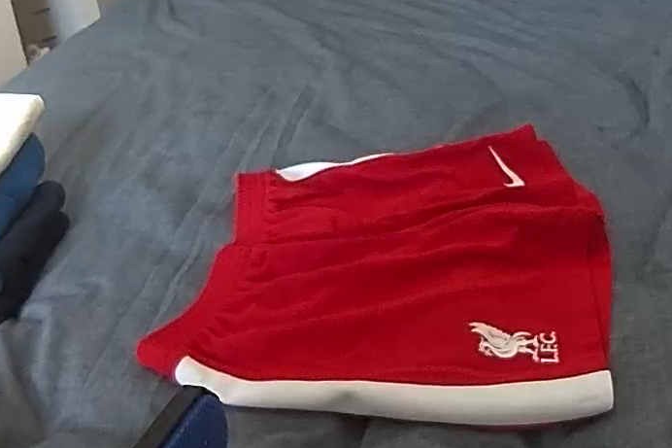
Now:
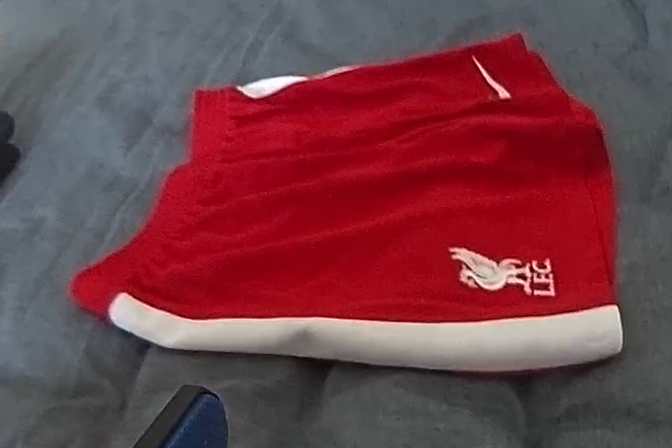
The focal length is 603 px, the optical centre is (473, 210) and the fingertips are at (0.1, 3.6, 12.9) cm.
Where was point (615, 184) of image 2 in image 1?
[612, 264]
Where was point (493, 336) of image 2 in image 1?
[506, 397]
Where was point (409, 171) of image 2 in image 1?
[433, 255]
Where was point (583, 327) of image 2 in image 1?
[581, 389]
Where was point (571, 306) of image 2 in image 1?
[571, 372]
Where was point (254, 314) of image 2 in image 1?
[303, 377]
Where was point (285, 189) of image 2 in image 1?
[324, 270]
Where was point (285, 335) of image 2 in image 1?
[329, 395]
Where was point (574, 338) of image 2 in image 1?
[573, 398]
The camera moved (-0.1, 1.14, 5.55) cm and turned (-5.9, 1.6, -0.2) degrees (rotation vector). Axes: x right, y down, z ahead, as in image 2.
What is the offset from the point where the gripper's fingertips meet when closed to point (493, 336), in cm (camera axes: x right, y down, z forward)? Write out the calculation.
Match in image 1: (506, 397)
Lens distortion: small
With the camera's turn undone = (506, 397) rotated by (5.9, -1.6, 0.2) degrees = (488, 331)
Shift in x = 488 - 493 = -5 px, too small to triangulate
Depth by eye ~ 26.0 cm
Right of the camera = (x - centre x) * depth / focal length = (493 - 473) * 26.0 / 603 = 0.9 cm
Down from the camera = (y - centre y) * depth / focal length = (336 - 210) * 26.0 / 603 = 5.4 cm
From the fingertips = (right, down, depth) - fingertips = (0.9, 5.4, 26.0) - (0.1, 3.6, 12.9) = (0.8, 1.8, 13.1) cm
Between the fingers? no
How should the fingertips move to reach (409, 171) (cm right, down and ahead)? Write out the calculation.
Match in image 1: (433, 255)
Lens distortion: small
With the camera's turn undone = (433, 255) rotated by (5.9, -1.6, 0.2) degrees = (416, 193)
Shift in y = 193 - 171 = 22 px
Pixels from centre = 193 - 210 = -17 px
Depth = (focal length * move down - pixels from centre * move ahead) / shift = (603 * 1.14 - (-17) * 5.55) / 22 = (687.42 - (-94.35)) / 22 = 781.77 / 22 = 35.5 cm
Right of the camera = (x - centre x) * depth / focal length = (409 - 473) * 35.5 / 603 = -3.8 cm
Down from the camera = (y - centre y) * depth / focal length = (171 - 210) * 35.5 / 603 = -2.3 cm
From the fingertips = (right, down, depth) - fingertips = (-3.8, -2.3, 35.5) - (0.1, 3.6, 12.9) = (-3.9, -5.9, 22.6) cm
Between the fingers? no
